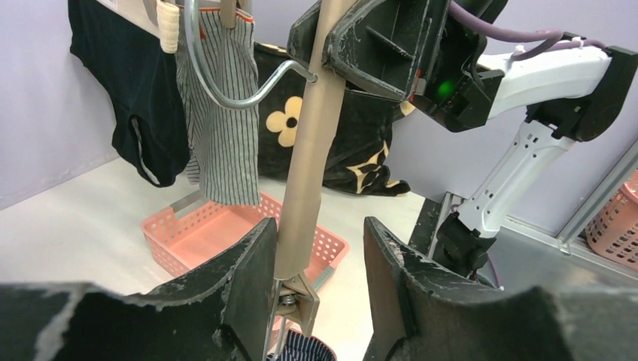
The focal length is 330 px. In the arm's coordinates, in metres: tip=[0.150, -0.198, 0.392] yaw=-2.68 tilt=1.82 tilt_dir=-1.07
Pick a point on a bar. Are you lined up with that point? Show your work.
Bar: pixel (308, 150)
Going straight down, the gripper lands at: (315, 242)
Gap right in the picture ≈ -0.009 m
Gap up in the picture ≈ 0.017 m
Picture right, in the arm's axes = (cos(yaw), sin(yaw)) = (cos(-2.68), sin(-2.68)) = (-0.895, -0.445)
Picture up, in the arm's axes = (-sin(yaw), cos(yaw)) = (0.445, -0.895)
Move = gap right · picture right + gap up · picture up = -0.009 · (-0.895, -0.445) + 0.017 · (0.445, -0.895) = (0.016, -0.011) m
Target = tip + move = (0.150, -0.198) + (0.016, -0.011) = (0.166, -0.209) m
Length of the move = √(0.016² + (-0.011)²) = 0.019 m
Lined up (within 0.02 m)? 0.019 < 0.02, so yes
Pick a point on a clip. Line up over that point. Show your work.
Clip: pixel (299, 301)
Going straight down, the gripper lands at: (315, 242)
Gap right in the picture ≈ -0.005 m
Gap up in the picture ≈ -0.010 m
Picture right, in the arm's axes = (cos(yaw), sin(yaw)) = (cos(-2.68), sin(-2.68)) = (-0.895, -0.445)
Picture up, in the arm's axes = (-sin(yaw), cos(yaw)) = (0.445, -0.895)
Move = gap right · picture right + gap up · picture up = -0.005 · (-0.895, -0.445) + (-0.010) · (0.445, -0.895) = (0.000, 0.011) m
Target = tip + move = (0.150, -0.198) + (0.000, 0.011) = (0.150, -0.187) m
Length of the move = √(0.000² + 0.011²) = 0.011 m
Lined up already (within 0.02 m)? 0.011 < 0.02, so yes
